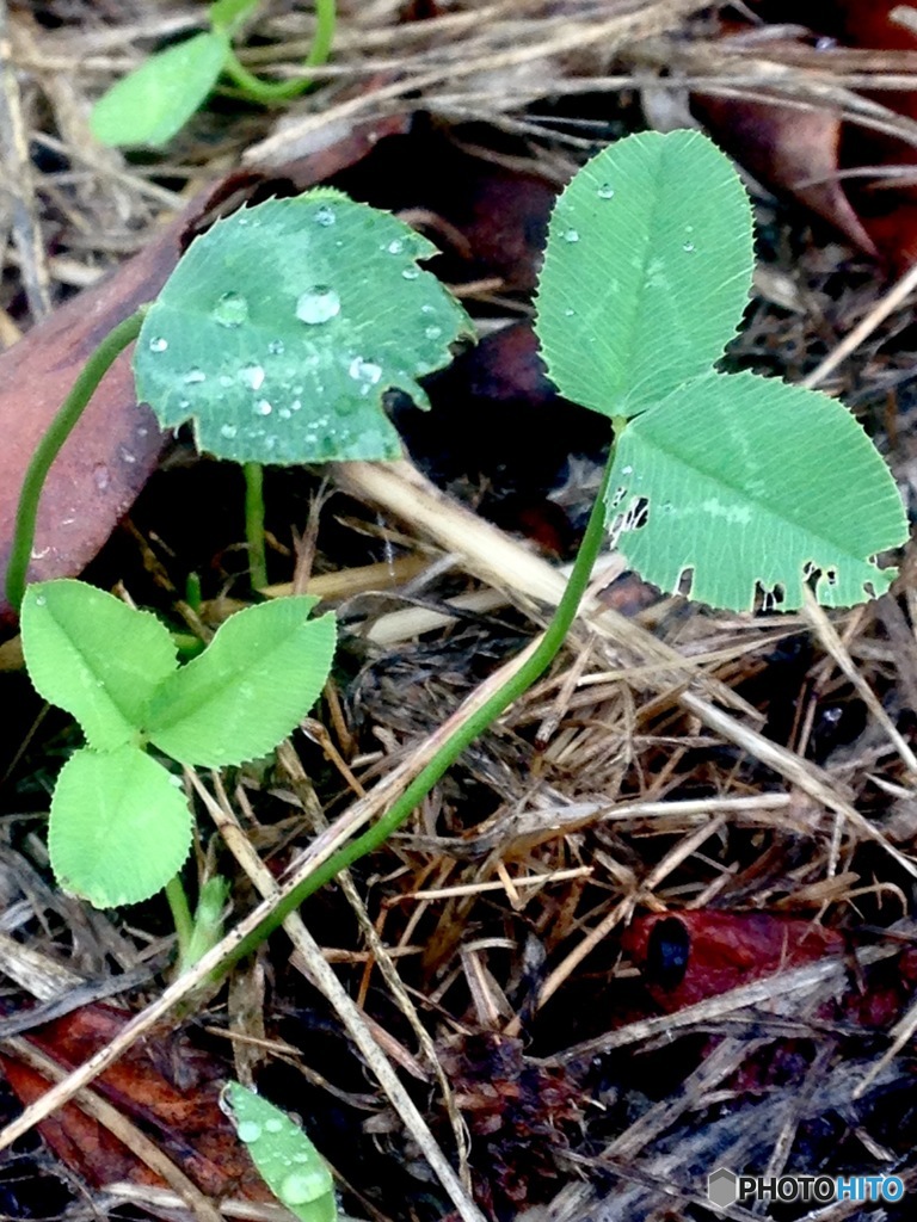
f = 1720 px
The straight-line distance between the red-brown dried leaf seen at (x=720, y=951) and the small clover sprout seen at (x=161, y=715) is 41 millimetres.
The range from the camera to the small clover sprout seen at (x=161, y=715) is 110 millimetres.
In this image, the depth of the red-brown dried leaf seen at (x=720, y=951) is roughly 118 millimetres.
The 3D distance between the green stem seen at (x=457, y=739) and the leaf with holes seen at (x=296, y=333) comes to 27 millimetres.
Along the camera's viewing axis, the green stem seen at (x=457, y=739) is 107 millimetres out.
